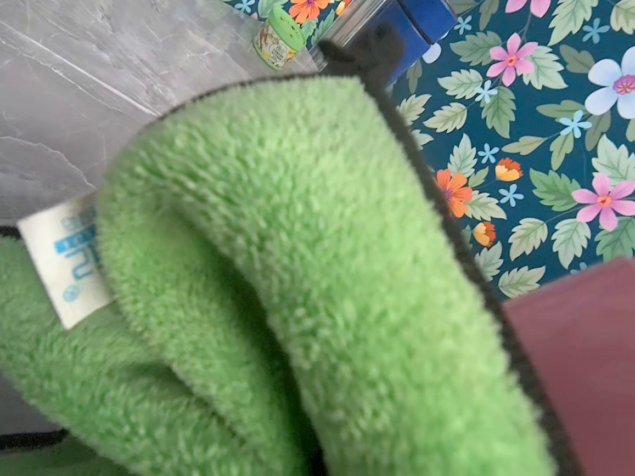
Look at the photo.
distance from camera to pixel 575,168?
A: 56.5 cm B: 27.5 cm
A
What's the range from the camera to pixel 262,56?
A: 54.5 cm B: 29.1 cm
A
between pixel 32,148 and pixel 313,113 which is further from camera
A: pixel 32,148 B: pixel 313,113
A
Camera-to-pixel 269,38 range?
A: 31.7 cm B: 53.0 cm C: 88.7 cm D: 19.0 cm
B
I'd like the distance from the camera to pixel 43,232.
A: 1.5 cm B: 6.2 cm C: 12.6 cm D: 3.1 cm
B
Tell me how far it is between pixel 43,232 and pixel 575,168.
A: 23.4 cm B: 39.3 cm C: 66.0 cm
C
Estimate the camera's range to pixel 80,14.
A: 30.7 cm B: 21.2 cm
A
